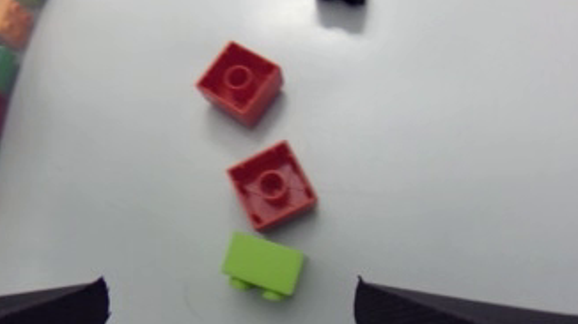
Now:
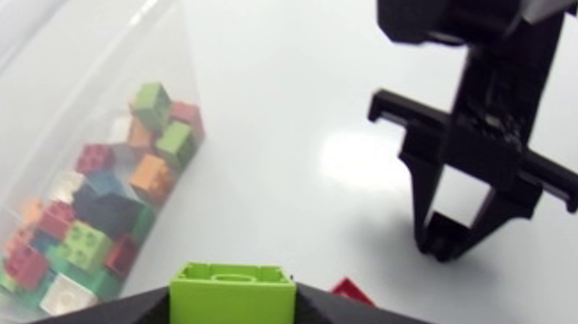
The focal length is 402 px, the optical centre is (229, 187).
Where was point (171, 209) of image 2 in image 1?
[36, 49]
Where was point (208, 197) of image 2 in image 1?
[73, 23]
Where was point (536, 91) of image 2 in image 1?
out of view
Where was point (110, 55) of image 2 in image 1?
out of view
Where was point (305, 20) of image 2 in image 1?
out of view
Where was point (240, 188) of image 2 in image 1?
[106, 1]
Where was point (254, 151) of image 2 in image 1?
out of view
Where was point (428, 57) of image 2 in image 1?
out of view
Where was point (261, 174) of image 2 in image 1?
out of view
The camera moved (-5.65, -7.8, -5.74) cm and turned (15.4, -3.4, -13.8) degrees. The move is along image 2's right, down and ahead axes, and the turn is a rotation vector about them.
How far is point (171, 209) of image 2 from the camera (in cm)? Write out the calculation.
Match in image 1: (36, 49)
Lens distortion: too large to triangulate
Estimated depth ≈ 35.6 cm
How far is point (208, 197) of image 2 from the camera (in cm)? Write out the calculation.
Match in image 1: (73, 23)
Lens distortion: too large to triangulate
Estimated depth ≈ 35.4 cm
